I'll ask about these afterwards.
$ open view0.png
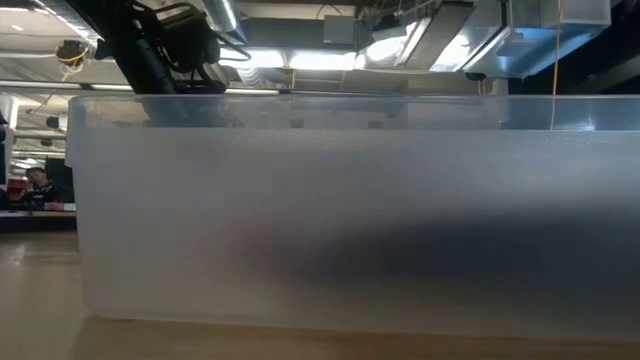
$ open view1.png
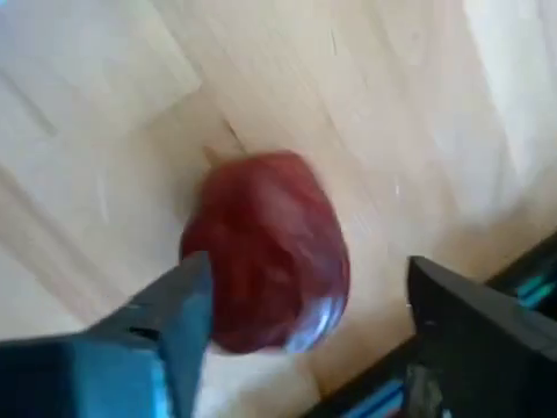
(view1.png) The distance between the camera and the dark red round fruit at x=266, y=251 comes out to 155 mm.
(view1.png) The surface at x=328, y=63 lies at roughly 193 mm from the camera.
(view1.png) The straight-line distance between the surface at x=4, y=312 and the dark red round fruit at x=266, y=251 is 146 mm.
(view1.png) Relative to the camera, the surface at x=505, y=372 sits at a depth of 59 mm.
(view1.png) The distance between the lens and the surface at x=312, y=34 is 188 mm.
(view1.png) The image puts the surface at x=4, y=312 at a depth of 197 mm.
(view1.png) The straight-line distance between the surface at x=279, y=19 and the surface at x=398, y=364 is 222 mm.
